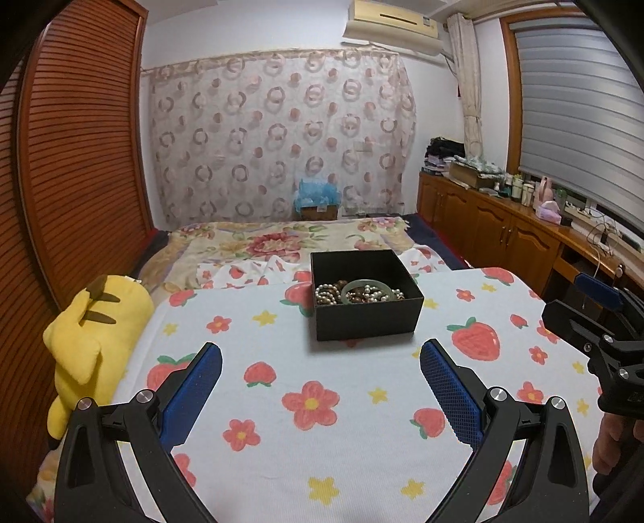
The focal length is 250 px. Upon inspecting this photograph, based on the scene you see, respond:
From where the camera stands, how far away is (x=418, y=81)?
5.338ft

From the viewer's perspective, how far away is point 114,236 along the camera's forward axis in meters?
0.75

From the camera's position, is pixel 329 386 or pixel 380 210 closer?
pixel 329 386

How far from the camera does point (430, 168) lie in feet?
6.48

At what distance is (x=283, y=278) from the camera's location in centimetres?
88.3

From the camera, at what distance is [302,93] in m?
1.62

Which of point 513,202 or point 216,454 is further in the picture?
point 513,202

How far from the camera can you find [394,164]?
199.5 centimetres

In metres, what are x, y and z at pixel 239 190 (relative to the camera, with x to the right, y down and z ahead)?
(-0.699, -0.713, 1.946)

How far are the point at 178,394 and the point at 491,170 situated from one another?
1942 millimetres

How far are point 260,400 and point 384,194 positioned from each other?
7.132ft

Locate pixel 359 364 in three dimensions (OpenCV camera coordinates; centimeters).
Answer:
(4.2, 10.2, 26.4)

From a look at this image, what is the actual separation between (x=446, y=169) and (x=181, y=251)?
6.623ft

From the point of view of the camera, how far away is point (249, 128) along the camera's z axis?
5.586ft

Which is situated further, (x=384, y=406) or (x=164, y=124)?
(x=164, y=124)

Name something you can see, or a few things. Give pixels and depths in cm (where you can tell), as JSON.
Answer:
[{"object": "floral cover", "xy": [282, 241], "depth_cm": 122.6}, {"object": "strawberry-print cloth", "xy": [282, 386], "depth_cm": 23.9}, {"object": "black jewelry box", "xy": [366, 320], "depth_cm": 28.1}, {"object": "green bangle", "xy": [364, 287]}, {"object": "yellow plush toy", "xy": [93, 342]}]

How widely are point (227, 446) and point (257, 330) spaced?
0.16 meters

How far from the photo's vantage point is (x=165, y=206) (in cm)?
187.3
